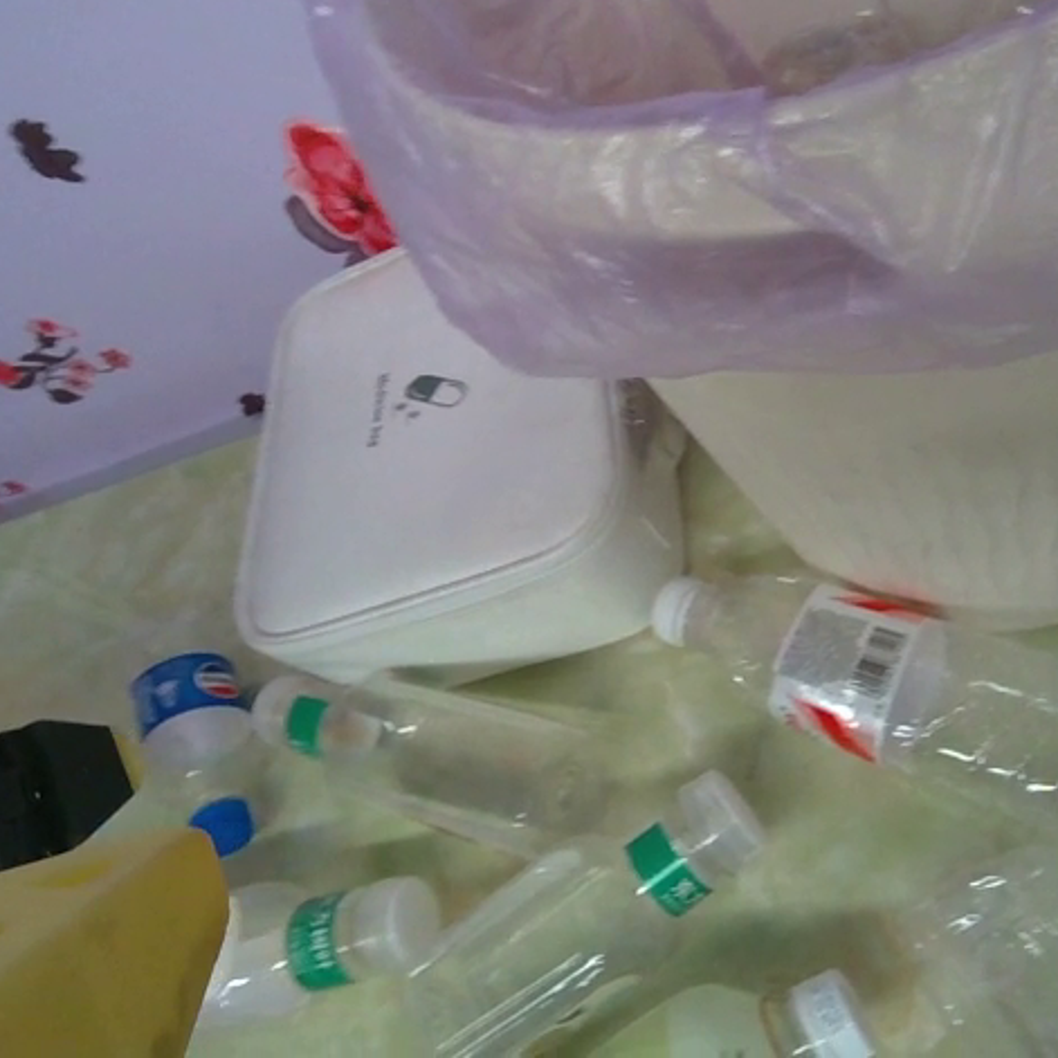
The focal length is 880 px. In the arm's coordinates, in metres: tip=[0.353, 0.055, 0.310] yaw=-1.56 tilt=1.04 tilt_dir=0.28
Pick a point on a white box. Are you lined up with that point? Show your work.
White box: pixel (461, 517)
Where the gripper would land if lowered straight down: (982, 989)
Offset right in the image: about -0.181 m
Offset up in the image: about 0.199 m
Image right, in the arm's axes = (cos(yaw), sin(yaw)) = (cos(-1.56), sin(-1.56)) = (0.011, -1.000)
Image up, in the arm's axes = (-sin(yaw), cos(yaw)) = (1.000, 0.011)
Move = offset right * image right + offset up * image up = -0.181 * (0.011, -1.000) + 0.199 * (1.000, 0.011) = (0.197, 0.183) m
Target = tip + move = (0.353, 0.055) + (0.197, 0.183) = (0.550, 0.238) m
Distance to move = sqrt(0.197^2 + 0.183^2) = 0.269 m
Lined up (within 0.02 m)? 0.269 >= 0.02, so no
